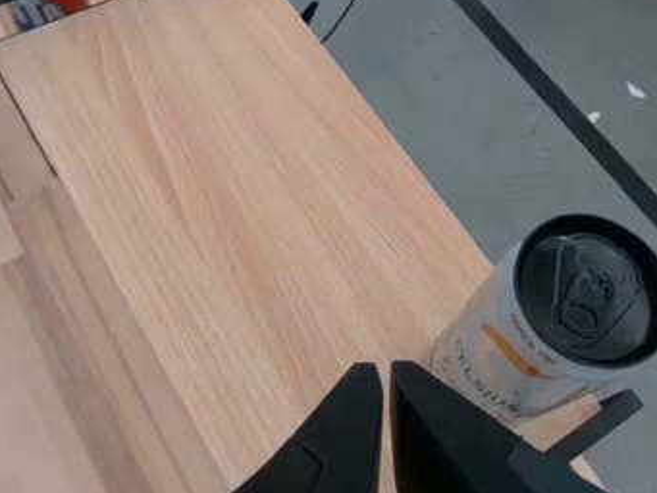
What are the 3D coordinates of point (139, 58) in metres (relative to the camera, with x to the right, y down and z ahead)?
(-0.125, -0.124, 0.422)

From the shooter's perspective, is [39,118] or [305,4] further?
[305,4]

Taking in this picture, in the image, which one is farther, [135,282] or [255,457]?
[135,282]

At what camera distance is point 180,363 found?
1.107 ft

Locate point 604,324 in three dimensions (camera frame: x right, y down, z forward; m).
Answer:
(0.088, 0.025, 0.199)

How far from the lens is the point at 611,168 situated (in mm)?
1662

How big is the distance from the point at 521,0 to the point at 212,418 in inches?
74.16

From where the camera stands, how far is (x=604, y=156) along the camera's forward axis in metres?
1.674

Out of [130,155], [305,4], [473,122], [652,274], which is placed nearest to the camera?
[652,274]

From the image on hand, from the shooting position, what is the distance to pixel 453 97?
171.2cm

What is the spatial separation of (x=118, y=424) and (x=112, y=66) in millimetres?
254

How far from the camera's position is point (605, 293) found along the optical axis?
0.666 feet

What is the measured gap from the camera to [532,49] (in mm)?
1817

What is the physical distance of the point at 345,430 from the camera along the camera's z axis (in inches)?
3.01

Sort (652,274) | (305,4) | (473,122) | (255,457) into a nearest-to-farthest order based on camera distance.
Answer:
(652,274), (255,457), (473,122), (305,4)

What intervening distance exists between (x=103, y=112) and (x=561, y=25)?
1.778m

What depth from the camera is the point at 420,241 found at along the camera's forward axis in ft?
1.256

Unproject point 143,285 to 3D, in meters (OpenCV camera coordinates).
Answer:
(-0.104, 0.023, 0.354)

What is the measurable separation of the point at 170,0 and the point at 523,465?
44.6 cm

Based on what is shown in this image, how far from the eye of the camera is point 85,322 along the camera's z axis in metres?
0.490

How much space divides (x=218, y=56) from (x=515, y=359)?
307mm

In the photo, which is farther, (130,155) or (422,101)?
(422,101)

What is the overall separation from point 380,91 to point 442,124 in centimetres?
18.8
